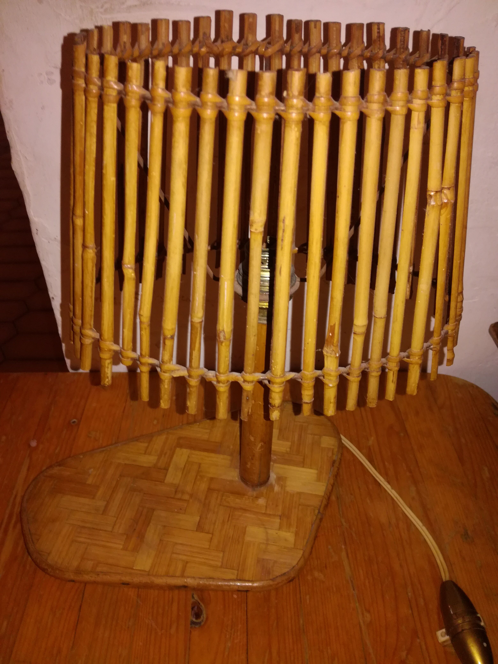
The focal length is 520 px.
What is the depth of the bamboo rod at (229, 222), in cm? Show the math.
Endpoints: (243, 69), (218, 418)
Physical size ≈ 19.6 cm
Size in pixels = √((243 − 218)² + (418 − 69)²) = 350 px
Distance from the camera = focal length × physical size / size in pixels = 520 × 19.6 / 350 = 29.1 cm
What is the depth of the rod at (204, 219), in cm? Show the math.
Endpoints: (212, 69), (188, 411)
Physical size ≈ 19.4 cm
Size in pixels = √((212 − 188)² + (411 − 69)²) = 343 px
Distance from the camera = focal length × physical size / size in pixels = 520 × 19.4 / 343 = 29.4 cm
